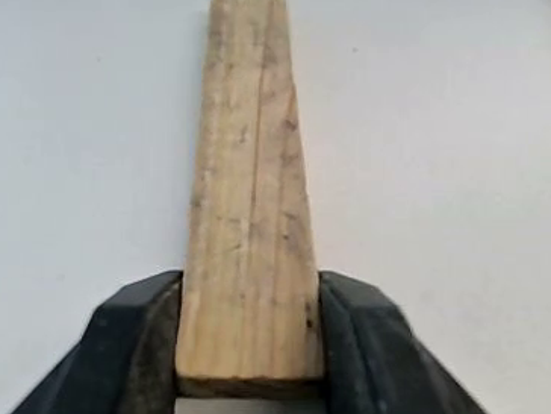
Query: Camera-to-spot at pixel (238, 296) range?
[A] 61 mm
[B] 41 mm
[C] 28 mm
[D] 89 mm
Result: D
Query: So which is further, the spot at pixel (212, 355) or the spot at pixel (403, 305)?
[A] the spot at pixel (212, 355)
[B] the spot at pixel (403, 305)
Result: B
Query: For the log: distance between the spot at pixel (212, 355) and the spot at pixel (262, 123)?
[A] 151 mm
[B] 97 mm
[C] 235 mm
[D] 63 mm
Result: D
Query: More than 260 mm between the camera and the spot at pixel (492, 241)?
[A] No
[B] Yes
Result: A
